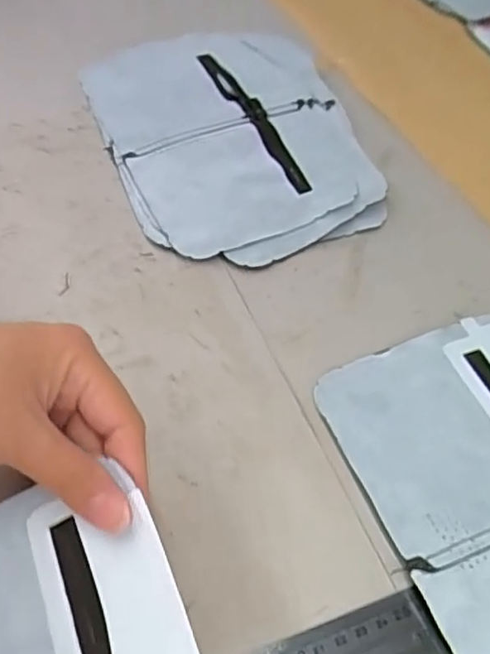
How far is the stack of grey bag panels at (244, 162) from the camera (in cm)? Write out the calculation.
Opposite edges: (186, 35), (276, 262)
Actual size ~ 16.9 cm
Apparent size = sqrt((276 - 186)**2 + (262 - 35)**2) = 244 px
Focal length ~ 620 px
Depth = focal length * actual size / apparent size = 620 * 16.9 / 244 = 42.9 cm
